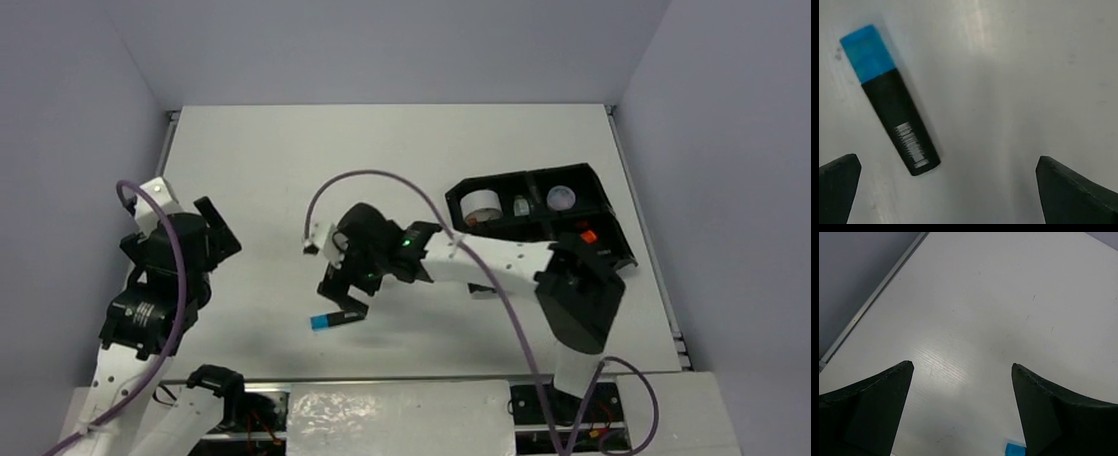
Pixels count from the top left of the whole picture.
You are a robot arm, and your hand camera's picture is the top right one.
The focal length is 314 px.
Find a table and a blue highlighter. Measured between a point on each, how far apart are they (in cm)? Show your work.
Table: pixel (1055, 29), depth ≈ 21.1 cm
Blue highlighter: pixel (891, 113), depth ≈ 21.1 cm
Gap across the image ≈ 12.5 cm
Depth gap = 21.1 - 21.1 = 0.0 cm
Straight-line distance = √(gap across the image² + depth gap²) = √(12.5² + 0.0²) = 12.5 cm
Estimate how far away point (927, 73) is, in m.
0.219
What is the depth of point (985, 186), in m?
0.232
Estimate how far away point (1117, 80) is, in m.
0.215
